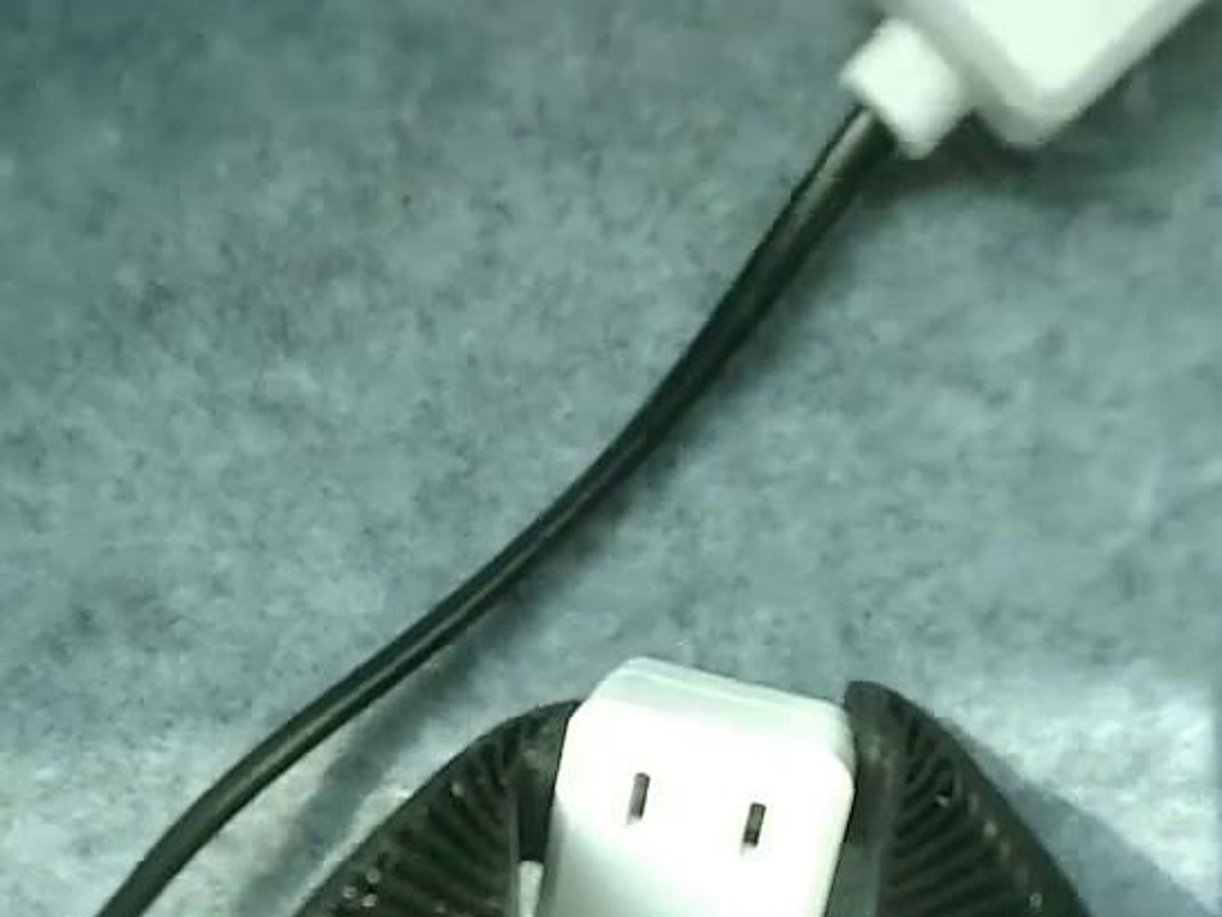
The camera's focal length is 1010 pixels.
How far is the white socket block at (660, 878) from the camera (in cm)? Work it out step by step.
True size ≈ 2.9 cm
Endpoints: (546, 860), (826, 905)
Size in the image = √((826 - 546)² + (905 - 860)²) = 284 px
Distance = focal length × true size / size in the image = 1010 × 2.9 / 284 = 10.3 cm
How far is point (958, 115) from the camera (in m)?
0.10
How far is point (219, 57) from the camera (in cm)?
11.3
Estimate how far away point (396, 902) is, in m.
0.09
